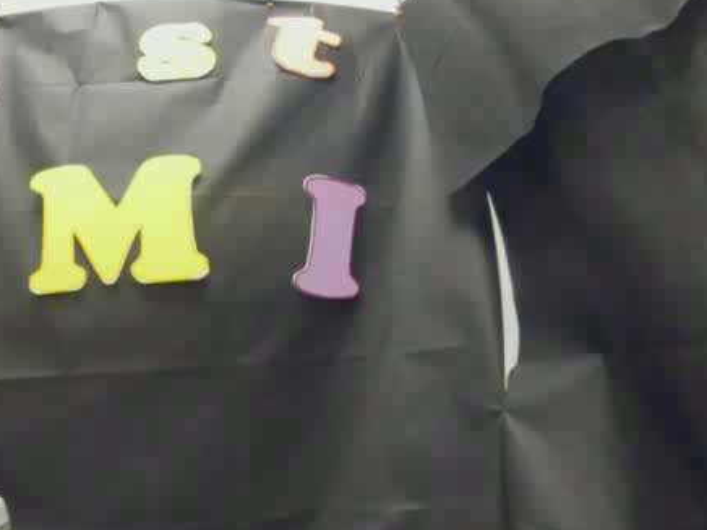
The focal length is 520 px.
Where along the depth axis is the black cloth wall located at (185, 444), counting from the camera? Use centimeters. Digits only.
102.0
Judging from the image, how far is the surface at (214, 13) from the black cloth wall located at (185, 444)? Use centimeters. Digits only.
139.2
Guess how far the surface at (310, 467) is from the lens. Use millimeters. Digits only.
1099
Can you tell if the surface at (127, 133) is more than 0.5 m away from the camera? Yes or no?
yes
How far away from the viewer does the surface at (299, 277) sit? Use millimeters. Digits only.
1159
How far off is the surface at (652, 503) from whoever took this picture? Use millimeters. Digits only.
657
